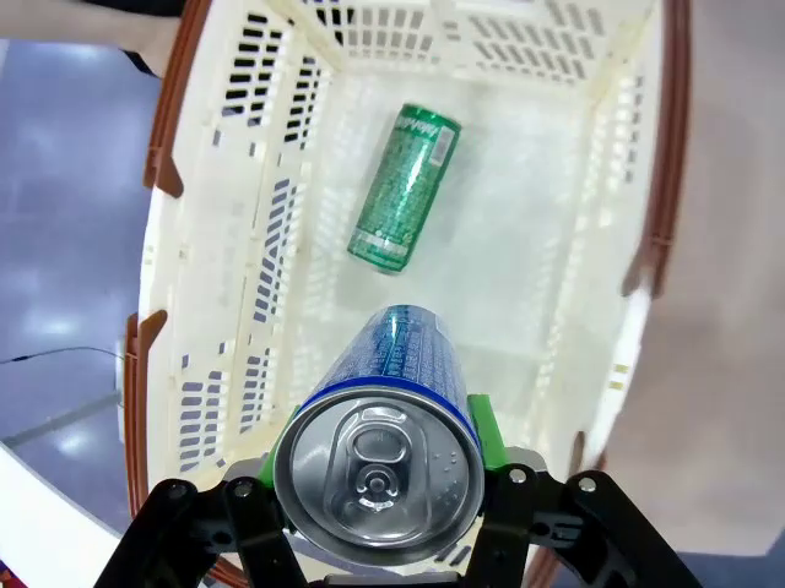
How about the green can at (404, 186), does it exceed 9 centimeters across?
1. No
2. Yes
1.
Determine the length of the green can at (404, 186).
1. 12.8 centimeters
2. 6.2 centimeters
1.
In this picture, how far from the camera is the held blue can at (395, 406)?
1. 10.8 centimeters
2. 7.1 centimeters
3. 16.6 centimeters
1.
